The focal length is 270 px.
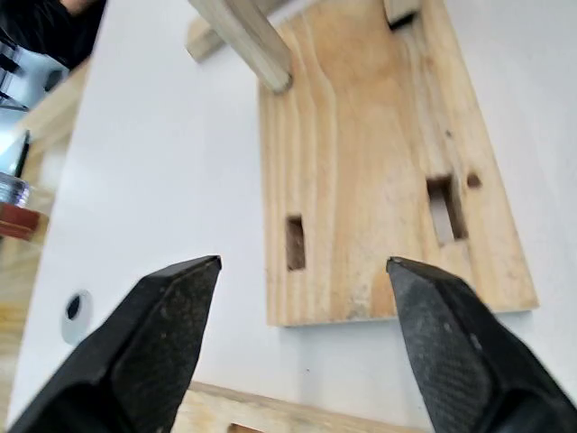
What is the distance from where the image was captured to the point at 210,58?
0.281m

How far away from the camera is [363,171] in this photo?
0.492ft

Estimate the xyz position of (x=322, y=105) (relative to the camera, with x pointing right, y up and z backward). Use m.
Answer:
(0.017, 0.083, -0.173)

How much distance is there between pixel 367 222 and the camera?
14.3 cm

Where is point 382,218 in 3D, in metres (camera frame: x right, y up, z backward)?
(0.044, 0.009, -0.140)

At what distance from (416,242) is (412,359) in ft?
0.216

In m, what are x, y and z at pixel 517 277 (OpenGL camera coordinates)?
(0.093, -0.017, -0.115)

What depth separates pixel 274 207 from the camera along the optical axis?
0.174 meters

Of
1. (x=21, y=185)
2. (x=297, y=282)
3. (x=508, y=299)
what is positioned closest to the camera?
(x=508, y=299)

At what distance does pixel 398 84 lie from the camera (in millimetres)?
151

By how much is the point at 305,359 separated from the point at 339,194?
0.096 m

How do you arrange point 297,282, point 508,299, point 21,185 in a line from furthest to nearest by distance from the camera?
point 21,185 > point 297,282 > point 508,299

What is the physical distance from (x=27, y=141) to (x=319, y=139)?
0.670m

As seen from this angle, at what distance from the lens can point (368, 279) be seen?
0.451 feet

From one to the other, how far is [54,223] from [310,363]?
0.393 metres

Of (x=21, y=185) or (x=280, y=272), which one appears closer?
(x=280, y=272)

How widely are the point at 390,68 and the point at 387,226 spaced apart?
9.3 cm

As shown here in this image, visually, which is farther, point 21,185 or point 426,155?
point 21,185

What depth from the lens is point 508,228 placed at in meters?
0.120

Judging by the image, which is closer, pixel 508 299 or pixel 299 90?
pixel 508 299

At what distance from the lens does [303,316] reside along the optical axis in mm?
151

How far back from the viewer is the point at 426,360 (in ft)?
0.233

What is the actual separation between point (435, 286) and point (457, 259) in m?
0.067
